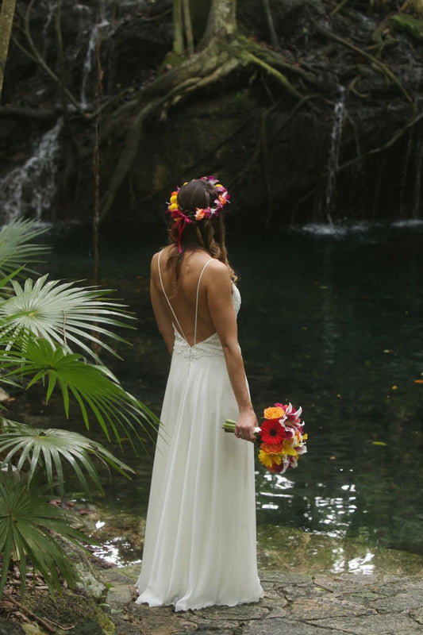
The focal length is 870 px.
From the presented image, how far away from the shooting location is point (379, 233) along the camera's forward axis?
16.1 meters

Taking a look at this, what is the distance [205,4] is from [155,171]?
3234mm

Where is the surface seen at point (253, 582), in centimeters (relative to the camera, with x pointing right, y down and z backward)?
(19, 120, -392)

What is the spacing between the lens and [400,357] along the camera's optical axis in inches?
344

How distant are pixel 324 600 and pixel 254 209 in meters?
12.9

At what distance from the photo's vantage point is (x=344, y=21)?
17406 mm

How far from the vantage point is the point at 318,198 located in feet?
55.1

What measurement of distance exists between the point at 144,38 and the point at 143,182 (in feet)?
10.00

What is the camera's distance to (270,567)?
470 centimetres

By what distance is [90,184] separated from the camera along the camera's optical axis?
16.2 m

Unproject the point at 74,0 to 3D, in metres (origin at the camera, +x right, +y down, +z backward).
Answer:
(-2.77, -6.39, -17.47)

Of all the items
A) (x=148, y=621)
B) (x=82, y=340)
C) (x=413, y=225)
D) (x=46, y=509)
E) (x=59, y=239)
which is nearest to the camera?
(x=46, y=509)

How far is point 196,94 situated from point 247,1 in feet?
8.94

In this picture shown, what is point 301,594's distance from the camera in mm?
3945

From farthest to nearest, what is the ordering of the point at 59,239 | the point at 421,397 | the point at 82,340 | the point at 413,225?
1. the point at 413,225
2. the point at 59,239
3. the point at 82,340
4. the point at 421,397

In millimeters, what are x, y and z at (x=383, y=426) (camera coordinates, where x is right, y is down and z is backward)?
(1388, 879, -6988)

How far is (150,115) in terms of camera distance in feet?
48.0

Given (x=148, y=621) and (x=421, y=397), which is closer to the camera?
(x=148, y=621)

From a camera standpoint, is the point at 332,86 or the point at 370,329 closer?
the point at 370,329

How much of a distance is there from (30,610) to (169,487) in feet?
3.42

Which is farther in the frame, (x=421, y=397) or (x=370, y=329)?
(x=370, y=329)

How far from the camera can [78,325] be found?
132 inches

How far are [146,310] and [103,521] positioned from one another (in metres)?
5.07
